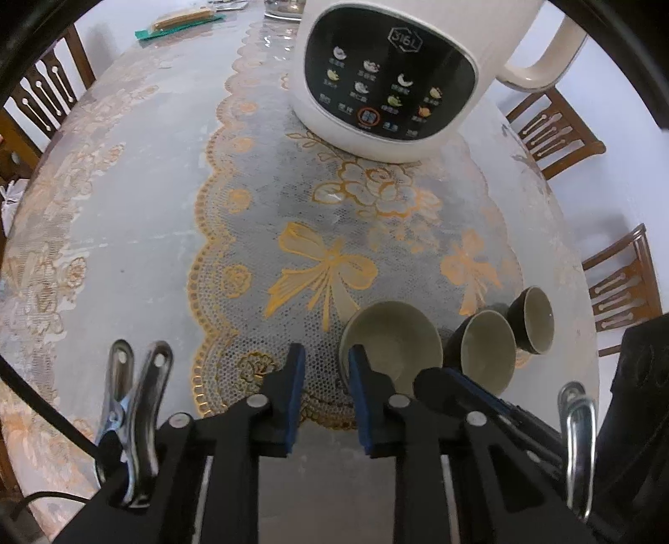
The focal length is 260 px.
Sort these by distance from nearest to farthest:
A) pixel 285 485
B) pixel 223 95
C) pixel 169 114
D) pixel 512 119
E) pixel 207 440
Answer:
pixel 207 440 → pixel 285 485 → pixel 169 114 → pixel 223 95 → pixel 512 119

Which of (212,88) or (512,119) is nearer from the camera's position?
(212,88)

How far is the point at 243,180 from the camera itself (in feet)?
0.558

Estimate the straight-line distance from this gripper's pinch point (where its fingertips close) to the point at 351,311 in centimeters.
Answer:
3.8

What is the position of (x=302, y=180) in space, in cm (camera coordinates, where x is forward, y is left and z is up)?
(18.1, 1.7, 7.9)

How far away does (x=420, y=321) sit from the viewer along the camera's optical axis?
13.4cm

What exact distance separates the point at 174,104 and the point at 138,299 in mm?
208

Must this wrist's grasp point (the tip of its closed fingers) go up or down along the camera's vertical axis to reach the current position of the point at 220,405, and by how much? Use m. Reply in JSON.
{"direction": "down", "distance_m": 0.033}

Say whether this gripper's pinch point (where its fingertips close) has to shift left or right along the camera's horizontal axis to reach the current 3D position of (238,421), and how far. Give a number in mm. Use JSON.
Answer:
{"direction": "left", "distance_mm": 25}

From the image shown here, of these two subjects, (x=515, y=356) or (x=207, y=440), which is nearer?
(x=207, y=440)

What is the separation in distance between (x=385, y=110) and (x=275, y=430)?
18.1 centimetres

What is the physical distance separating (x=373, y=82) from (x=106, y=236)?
8.20 inches

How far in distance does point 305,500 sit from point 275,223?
181 millimetres

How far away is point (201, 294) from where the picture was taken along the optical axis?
0.462 ft

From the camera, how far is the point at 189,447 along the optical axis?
56 millimetres

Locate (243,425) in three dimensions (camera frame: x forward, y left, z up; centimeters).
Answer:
(6.4, 2.4, -4.1)

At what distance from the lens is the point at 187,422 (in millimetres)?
63

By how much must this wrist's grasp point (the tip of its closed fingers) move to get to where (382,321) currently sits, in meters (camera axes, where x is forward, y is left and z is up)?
(0.008, -0.032, 0.015)

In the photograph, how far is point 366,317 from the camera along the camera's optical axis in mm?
135

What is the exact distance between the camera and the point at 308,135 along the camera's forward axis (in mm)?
198

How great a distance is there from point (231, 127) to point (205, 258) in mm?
129

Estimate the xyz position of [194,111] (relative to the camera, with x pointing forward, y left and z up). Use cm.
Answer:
(18.3, 12.7, 17.0)

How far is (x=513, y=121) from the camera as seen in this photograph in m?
0.729

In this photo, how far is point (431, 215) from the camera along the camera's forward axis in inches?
7.89

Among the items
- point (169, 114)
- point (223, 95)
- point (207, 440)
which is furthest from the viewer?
point (223, 95)

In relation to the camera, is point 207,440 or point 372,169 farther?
point 372,169

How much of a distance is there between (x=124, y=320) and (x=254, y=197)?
4.78 inches
